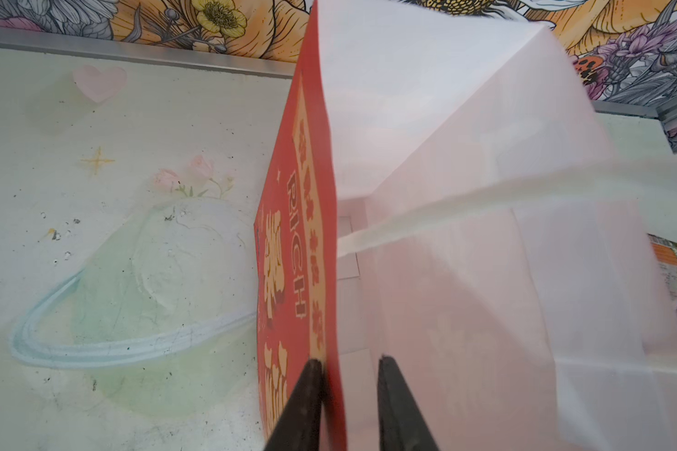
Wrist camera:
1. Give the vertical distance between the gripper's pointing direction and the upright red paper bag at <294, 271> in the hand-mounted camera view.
1.4 cm up.
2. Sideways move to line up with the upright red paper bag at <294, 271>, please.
2.0 cm to the left.
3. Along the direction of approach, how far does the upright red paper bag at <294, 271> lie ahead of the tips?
3.2 cm.
